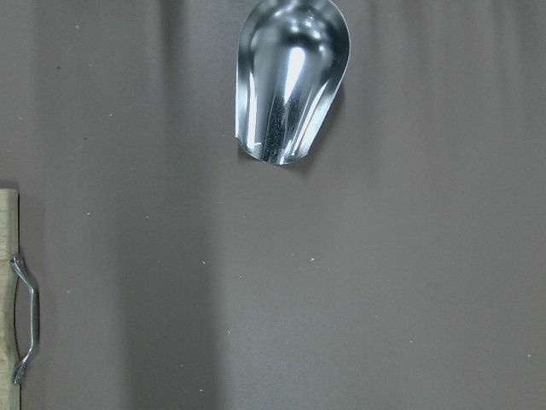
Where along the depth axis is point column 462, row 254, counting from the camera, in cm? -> roughly 37.3 centimeters
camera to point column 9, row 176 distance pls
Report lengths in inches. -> roughly 14.7 inches
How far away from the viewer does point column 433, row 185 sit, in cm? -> roughly 37.5 centimeters
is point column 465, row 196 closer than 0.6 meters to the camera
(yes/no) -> yes
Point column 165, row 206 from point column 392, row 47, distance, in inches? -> roughly 10.4 inches
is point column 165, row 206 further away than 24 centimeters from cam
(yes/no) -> yes
